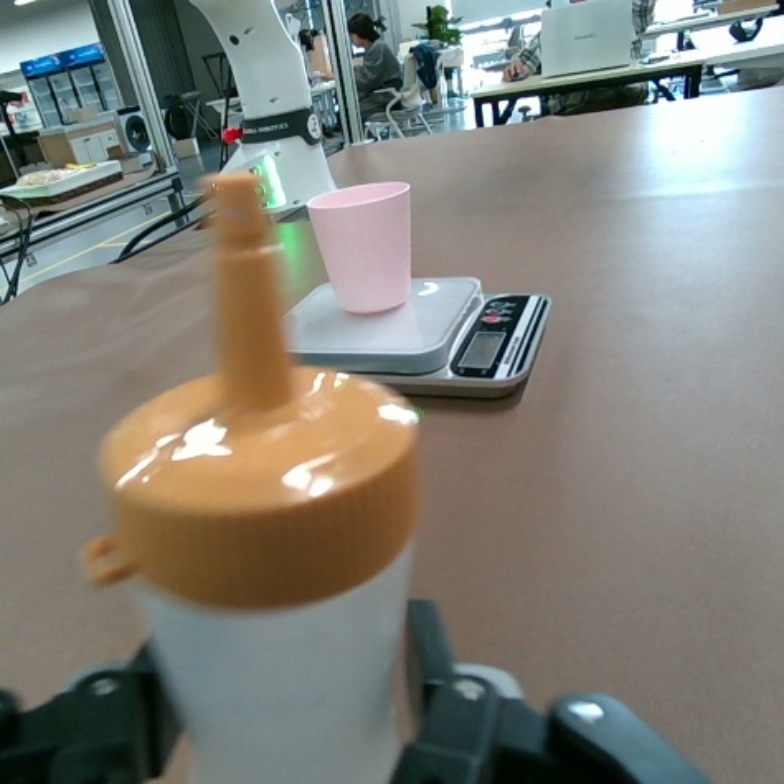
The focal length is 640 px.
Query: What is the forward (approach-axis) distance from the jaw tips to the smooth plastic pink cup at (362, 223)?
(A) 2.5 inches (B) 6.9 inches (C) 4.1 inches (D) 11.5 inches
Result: D
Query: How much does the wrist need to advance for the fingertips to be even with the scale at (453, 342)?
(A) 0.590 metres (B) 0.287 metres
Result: B
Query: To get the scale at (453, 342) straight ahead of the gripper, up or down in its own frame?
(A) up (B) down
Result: A
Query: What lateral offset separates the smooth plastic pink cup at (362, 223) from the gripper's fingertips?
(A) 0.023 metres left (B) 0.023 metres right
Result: B
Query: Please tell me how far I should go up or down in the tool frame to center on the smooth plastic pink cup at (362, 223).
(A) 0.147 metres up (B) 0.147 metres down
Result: A
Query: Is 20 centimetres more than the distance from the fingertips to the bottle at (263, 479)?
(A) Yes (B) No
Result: A
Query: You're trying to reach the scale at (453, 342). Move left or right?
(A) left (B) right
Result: B
